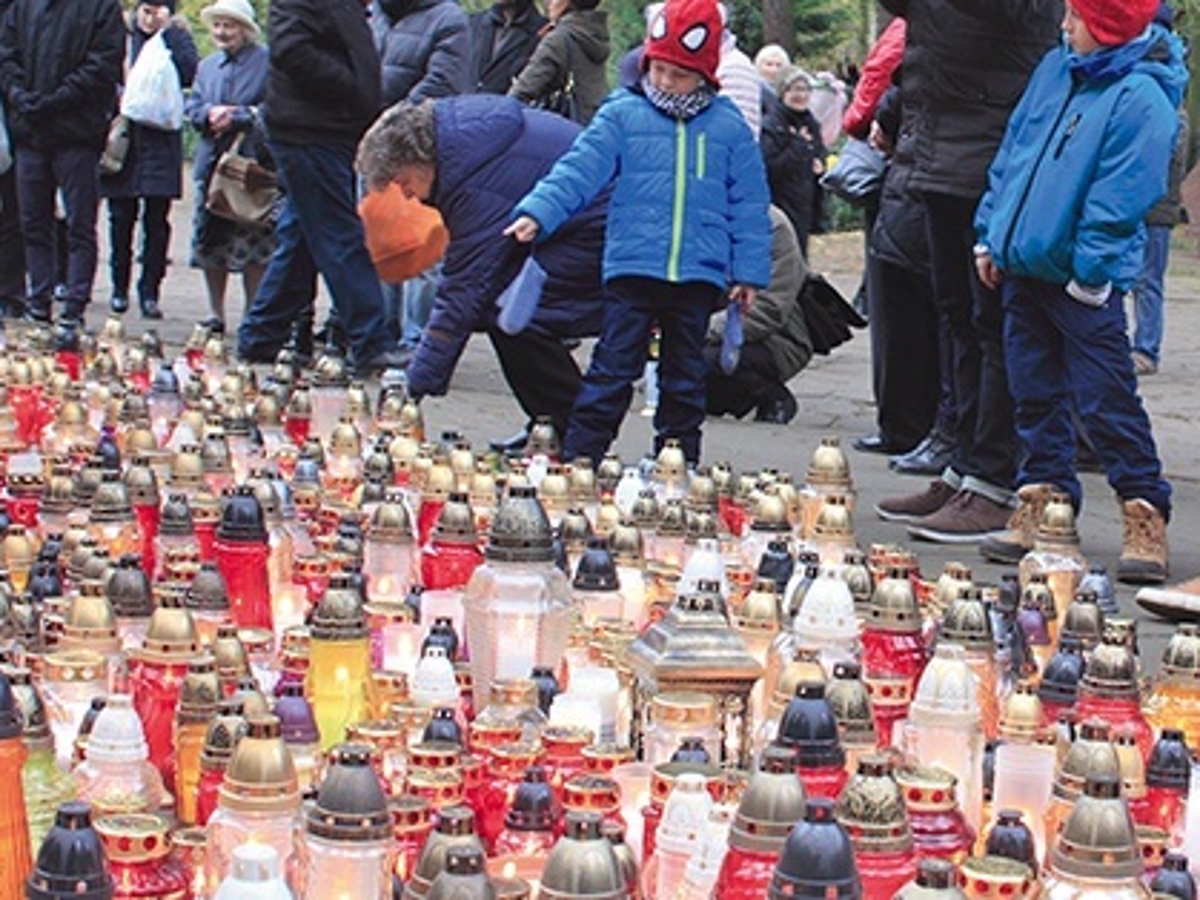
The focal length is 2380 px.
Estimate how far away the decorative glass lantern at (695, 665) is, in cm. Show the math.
Edges: (720, 587), (721, 760)
Actual size ≈ 28.1 cm
Size in the image = √((721 − 720)² + (760 − 587)²) = 173 px
Depth = focal length × actual size ÷ size in the image = 2380 × 28.1 ÷ 173 = 386.6 cm
